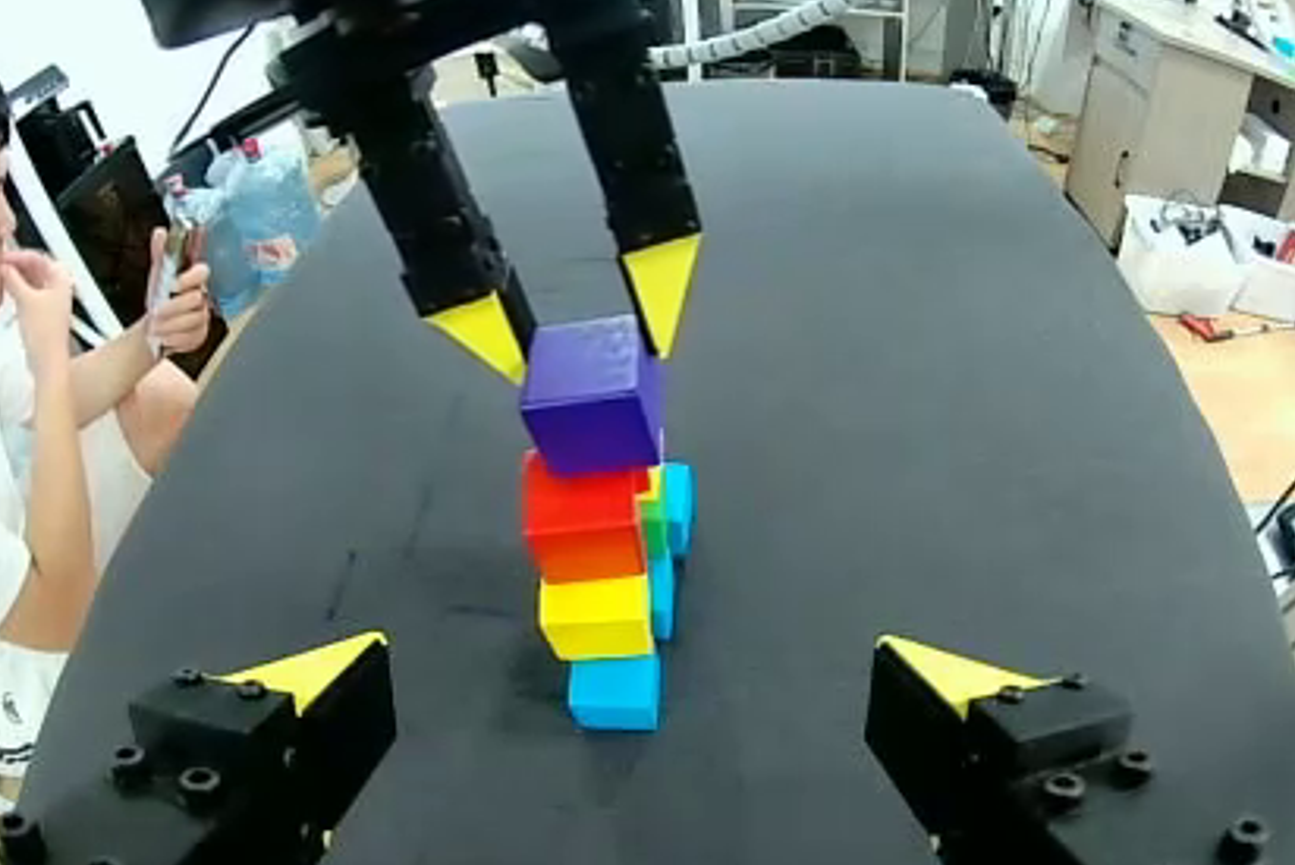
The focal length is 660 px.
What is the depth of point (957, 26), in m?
2.29
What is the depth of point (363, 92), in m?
0.13
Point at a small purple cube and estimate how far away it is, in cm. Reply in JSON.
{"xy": [592, 394], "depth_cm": 16.1}
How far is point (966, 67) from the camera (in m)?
2.38
